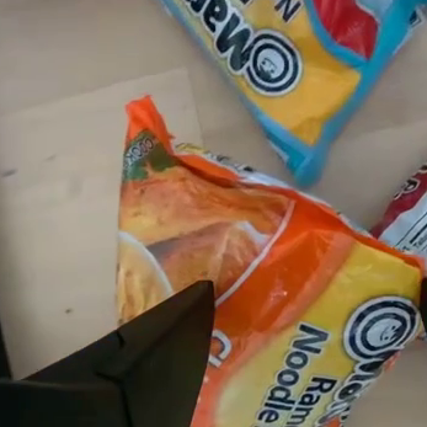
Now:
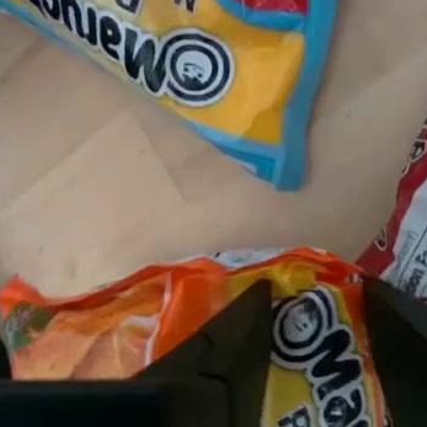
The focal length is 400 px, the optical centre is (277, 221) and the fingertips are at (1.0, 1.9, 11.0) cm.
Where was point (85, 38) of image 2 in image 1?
[189, 2]
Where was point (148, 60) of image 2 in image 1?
[239, 44]
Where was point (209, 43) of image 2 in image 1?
[288, 50]
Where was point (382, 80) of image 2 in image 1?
[395, 128]
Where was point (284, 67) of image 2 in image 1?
[340, 91]
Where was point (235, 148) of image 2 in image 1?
[278, 136]
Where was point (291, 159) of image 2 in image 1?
[315, 161]
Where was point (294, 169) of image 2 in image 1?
[314, 169]
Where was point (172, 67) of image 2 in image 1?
[255, 56]
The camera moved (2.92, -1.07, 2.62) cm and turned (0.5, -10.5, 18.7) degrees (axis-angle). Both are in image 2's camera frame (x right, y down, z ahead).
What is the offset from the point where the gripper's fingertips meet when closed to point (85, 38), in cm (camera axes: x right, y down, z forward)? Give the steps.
Same point in image 1: (189, 2)
Lens distortion: small
Without the rotation = (189, 2) rotated by (-0.5, 10.5, -18.7) degrees = (201, 41)
Shift in x = 201 - 85 = 116 px
Pixels from centre = 201 - 277 = -76 px
Depth = (focal length * move right - pixels from centre * move ahead) / shift = (400 * 2.92 - (-76) * 2.62) / 116 = (1168 - (-199.12)) / 116 = 1367.12 / 116 = 11.8 cm
Right of the camera = (x - centre x) * depth / focal length = (85 - 277) * 11.8 / 400 = -5.7 cm
Down from the camera = (y - centre y) * depth / focal length = (38 - 221) * 11.8 / 400 = -5.4 cm
Offset = (right, down, depth) - fingertips = (-5.7, -5.4, 11.8) - (1.0, 1.9, 11.0) = (-6.7, -7.3, 0.8) cm
Between the fingers? no
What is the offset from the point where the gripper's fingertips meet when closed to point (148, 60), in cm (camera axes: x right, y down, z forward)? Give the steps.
Same point in image 1: (239, 44)
Lens distortion: small
Without the rotation = (239, 44) rotated by (-0.5, 10.5, -18.7) degrees = (258, 60)
Shift in x = 258 - 148 = 110 px
Pixels from centre = 258 - 277 = -19 px
Depth = (focal length * move right - pixels from centre * move ahead) / shift = (400 * 2.92 - (-19) * 2.62) / 110 = (1168 - (-49.78)) / 110 = 1217.78 / 110 = 11.1 cm
Right of the camera = (x - centre x) * depth / focal length = (148 - 277) * 11.1 / 400 = -3.6 cm
Down from the camera = (y - centre y) * depth / focal length = (60 - 221) * 11.1 / 400 = -4.5 cm
Offset = (right, down, depth) - fingertips = (-3.6, -4.5, 11.1) - (1.0, 1.9, 11.0) = (-4.6, -6.4, 0.1) cm
Between the fingers? no
